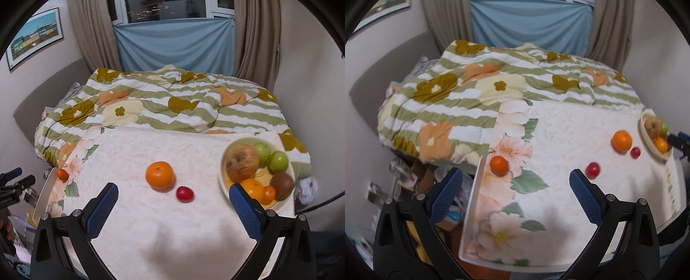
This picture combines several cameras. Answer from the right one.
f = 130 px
The small orange fruit at pixel x=499, y=165 appears at a camera distance of 231 mm.
The surface at x=520, y=49 appears at a camera distance of 1042 mm.
The surface at x=586, y=46 appears at a camera distance of 1134 mm.
The surface at x=486, y=74 appears at a camera distance of 767 mm.
The surface at x=451, y=157 appears at a camera distance of 532 mm.
The surface at x=599, y=160 appears at a camera distance of 257 mm.
The depth of the surface at x=445, y=119 is 601 mm.
The distance between the lens and the surface at x=506, y=38 is 1220 mm.
